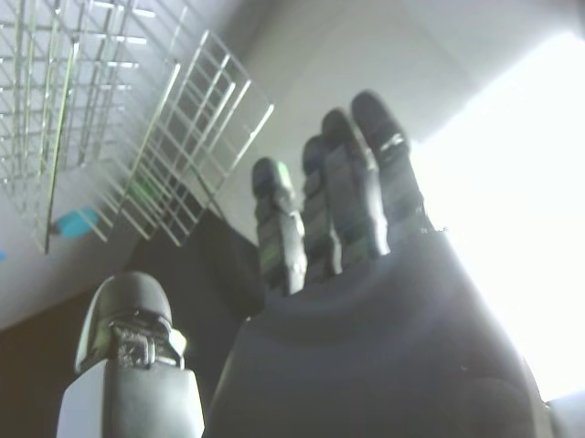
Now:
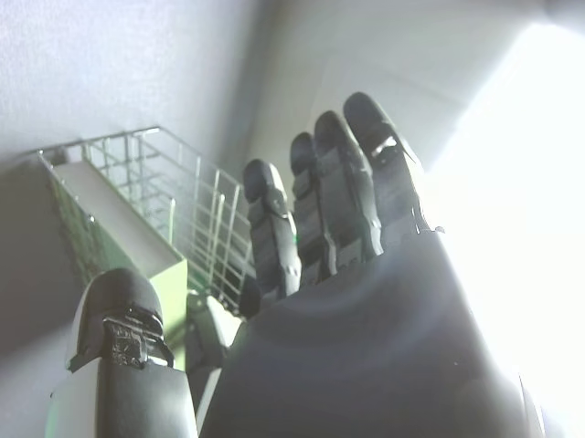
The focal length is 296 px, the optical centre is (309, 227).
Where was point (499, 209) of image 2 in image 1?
[467, 197]
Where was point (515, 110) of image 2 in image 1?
[518, 110]
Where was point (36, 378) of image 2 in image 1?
out of view
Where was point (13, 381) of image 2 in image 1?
out of view
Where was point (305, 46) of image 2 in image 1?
out of view
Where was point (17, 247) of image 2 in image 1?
out of view
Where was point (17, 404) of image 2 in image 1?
out of view
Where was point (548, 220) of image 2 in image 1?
[503, 219]
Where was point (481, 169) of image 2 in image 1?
[467, 155]
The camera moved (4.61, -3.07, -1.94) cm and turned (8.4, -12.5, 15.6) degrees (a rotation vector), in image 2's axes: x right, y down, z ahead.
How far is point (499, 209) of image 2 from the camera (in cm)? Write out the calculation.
Same point in image 1: (467, 197)
Lens distortion: small
Corrected for the turn = (467, 197) rotated by (-8.4, 12.5, -15.6) degrees = (547, 182)
Shift in x = 547 - 499 = 48 px
Pixels from centre = 547 - 309 = 238 px
Depth = (focal length * move right - pixels from centre * move ahead) / shift = (296 * 4.61 - 238 * (-1.94)) / 48 = (1364.56 - (-461.72)) / 48 = 1826.28 / 48 = 38.0 cm
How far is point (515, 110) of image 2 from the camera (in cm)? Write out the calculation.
Same point in image 1: (518, 110)
Lens distortion: small
Corrected for the turn = (518, 110) rotated by (-8.4, 12.5, -15.6) degrees = (572, 75)
Shift in x = 572 - 515 = 57 px
Pixels from centre = 572 - 309 = 263 px
Depth = (focal length * move right - pixels from centre * move ahead) / shift = (296 * 4.61 - 263 * (-1.94)) / 57 = (1364.56 - (-510.22)) / 57 = 1874.78 / 57 = 32.9 cm
